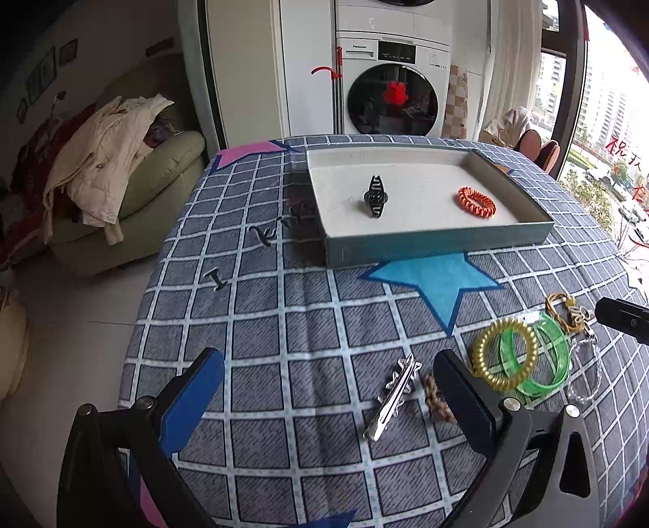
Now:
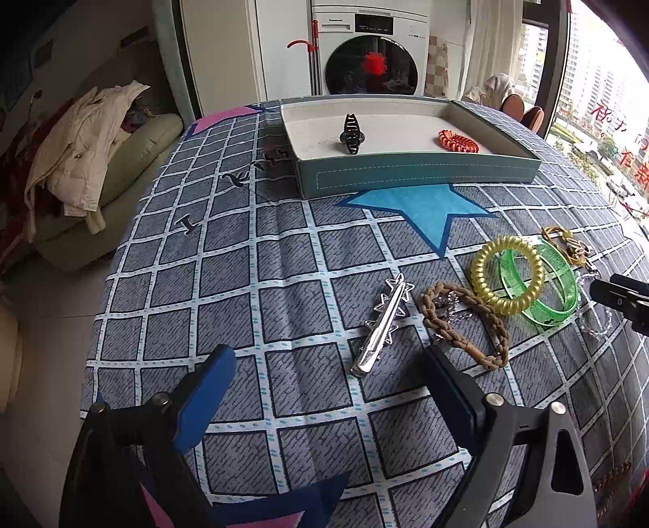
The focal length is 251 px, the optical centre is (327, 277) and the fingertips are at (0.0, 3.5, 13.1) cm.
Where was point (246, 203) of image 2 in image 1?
[273, 266]
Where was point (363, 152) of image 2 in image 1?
[386, 226]
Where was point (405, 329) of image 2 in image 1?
[410, 402]
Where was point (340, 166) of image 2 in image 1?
[364, 242]
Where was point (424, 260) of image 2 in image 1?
[433, 338]
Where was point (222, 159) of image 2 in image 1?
[248, 207]
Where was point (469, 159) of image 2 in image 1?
[485, 229]
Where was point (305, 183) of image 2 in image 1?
[331, 256]
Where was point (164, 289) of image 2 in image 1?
[197, 345]
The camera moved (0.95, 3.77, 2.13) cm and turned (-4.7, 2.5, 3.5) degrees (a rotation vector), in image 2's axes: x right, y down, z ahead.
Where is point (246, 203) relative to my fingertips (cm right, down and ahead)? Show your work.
In image 1: (273, 266)
Lens distortion: too large to triangulate
Estimated depth ≈ 19.7 cm
Right of the camera ≈ -6.8 cm
Down from the camera ≈ -6.3 cm
From the fingertips = (right, down, depth) - fingertips = (-6.8, -6.3, 19.7) - (0.0, 3.5, 13.1) = (-6.8, -9.8, 6.6) cm
Would closing now pinch that exact spot? no
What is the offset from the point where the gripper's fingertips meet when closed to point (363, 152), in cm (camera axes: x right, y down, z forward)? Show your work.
In image 1: (386, 226)
Lens distortion: too large to triangulate
Estimated depth ≈ 23.7 cm
Right of the camera ≈ 3.8 cm
Down from the camera ≈ -13.0 cm
From the fingertips = (right, down, depth) - fingertips = (3.8, -13.0, 23.7) - (0.0, 3.5, 13.1) = (3.8, -16.5, 10.6) cm
Would closing now pinch that exact spot? no
